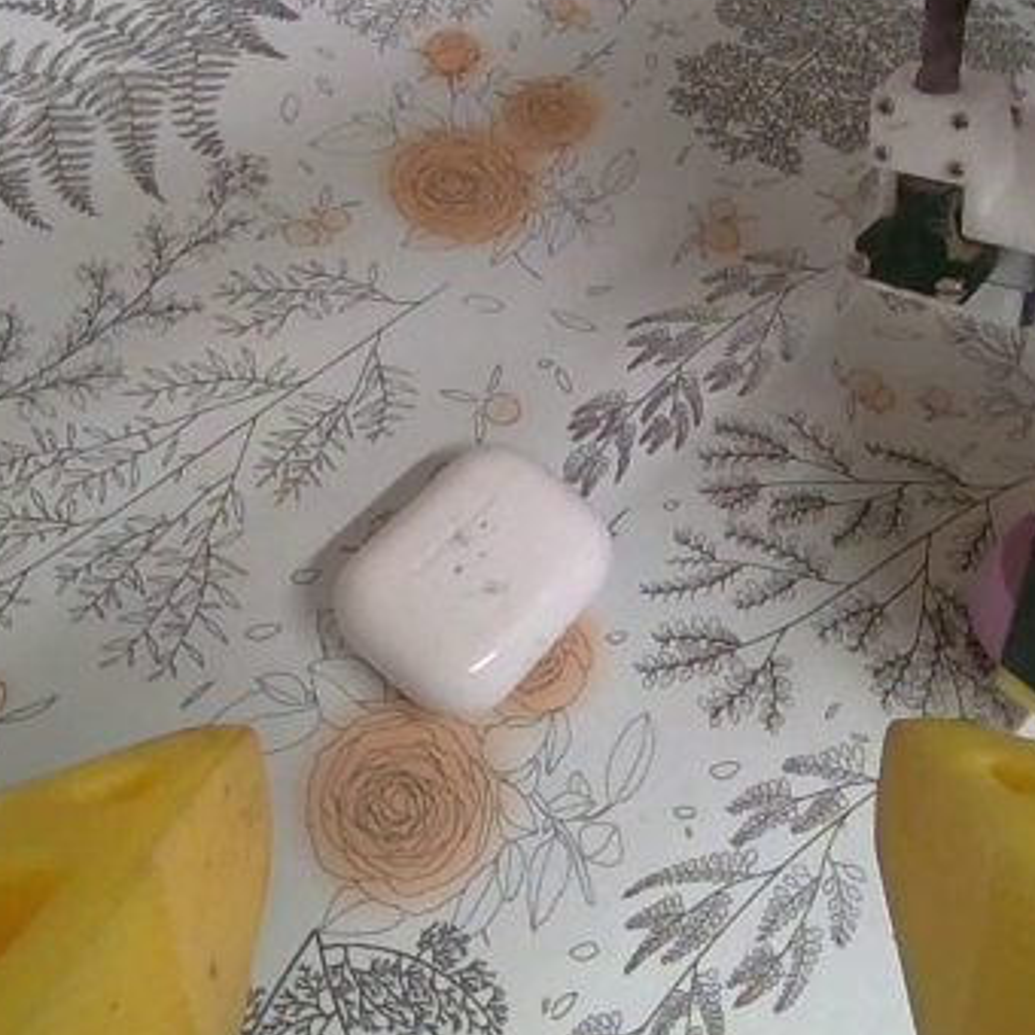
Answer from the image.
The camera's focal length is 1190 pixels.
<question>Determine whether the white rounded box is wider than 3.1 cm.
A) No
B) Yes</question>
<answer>B) Yes</answer>
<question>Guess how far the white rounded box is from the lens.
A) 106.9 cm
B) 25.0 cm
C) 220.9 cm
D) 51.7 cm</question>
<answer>B) 25.0 cm</answer>
